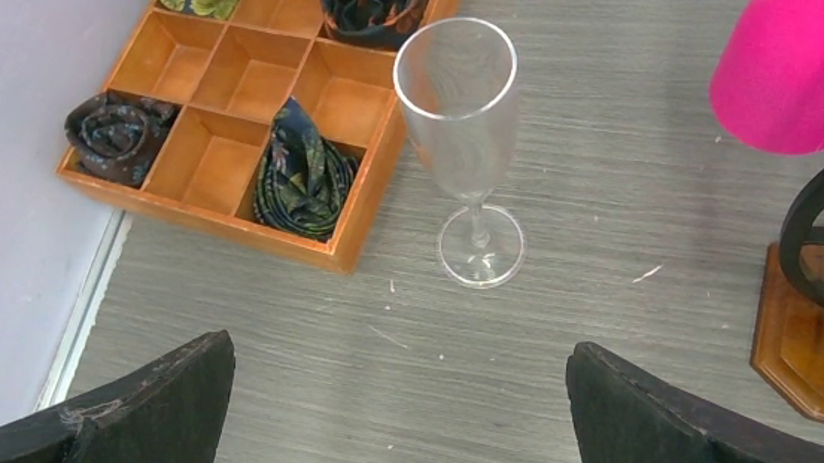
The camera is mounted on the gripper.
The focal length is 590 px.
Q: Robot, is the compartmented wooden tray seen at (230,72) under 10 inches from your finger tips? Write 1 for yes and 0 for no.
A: 0
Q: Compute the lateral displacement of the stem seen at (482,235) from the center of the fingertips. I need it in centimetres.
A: 5.7 centimetres right
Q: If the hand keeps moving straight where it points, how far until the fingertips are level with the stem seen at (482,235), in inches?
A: 8.8 inches
